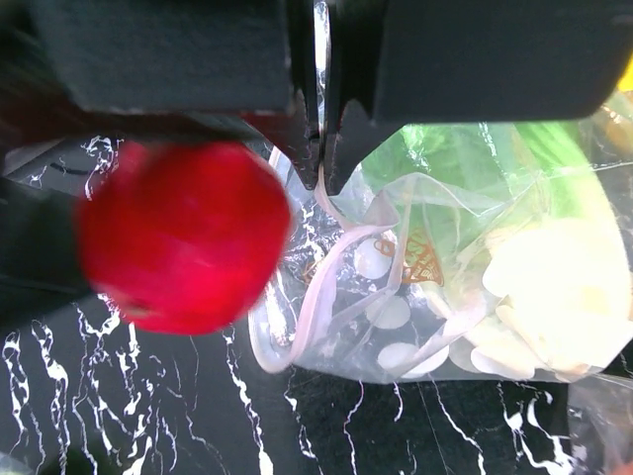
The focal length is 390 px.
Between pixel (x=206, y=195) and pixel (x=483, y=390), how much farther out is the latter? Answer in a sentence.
Seen from the camera, pixel (x=483, y=390) lies further off than pixel (x=206, y=195) by about 0.123 meters.
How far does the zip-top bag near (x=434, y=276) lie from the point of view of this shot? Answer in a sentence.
The zip-top bag near (x=434, y=276) appears at a camera distance of 0.232 meters.
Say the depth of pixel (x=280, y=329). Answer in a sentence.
The range from the camera to pixel (x=280, y=329) is 0.294 meters.
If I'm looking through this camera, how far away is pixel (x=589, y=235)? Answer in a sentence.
In camera coordinates, pixel (x=589, y=235) has a depth of 0.184 meters.
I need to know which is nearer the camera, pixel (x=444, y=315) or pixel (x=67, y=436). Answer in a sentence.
Between pixel (x=444, y=315) and pixel (x=67, y=436), the one that comes first in depth is pixel (x=444, y=315).
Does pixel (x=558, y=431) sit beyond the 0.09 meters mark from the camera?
Yes
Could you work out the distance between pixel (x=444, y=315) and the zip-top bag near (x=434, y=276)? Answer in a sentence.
The segment joining pixel (x=444, y=315) and the zip-top bag near (x=434, y=276) has a length of 0.025 meters.
